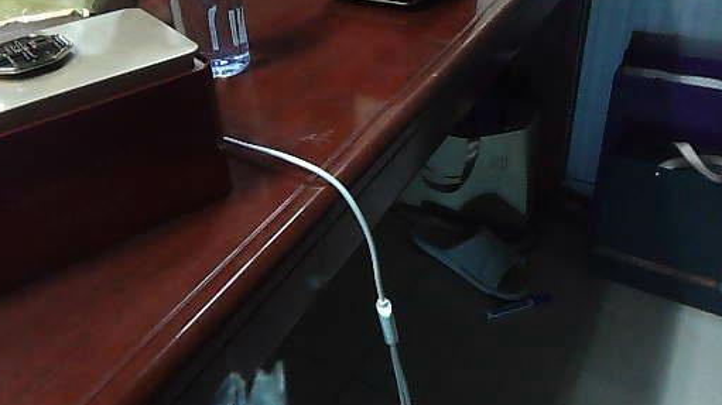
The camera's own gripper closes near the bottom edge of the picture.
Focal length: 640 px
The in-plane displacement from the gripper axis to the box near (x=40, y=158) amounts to 117 mm to the left and 82 mm down.
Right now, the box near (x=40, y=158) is 235 mm from the gripper tips.
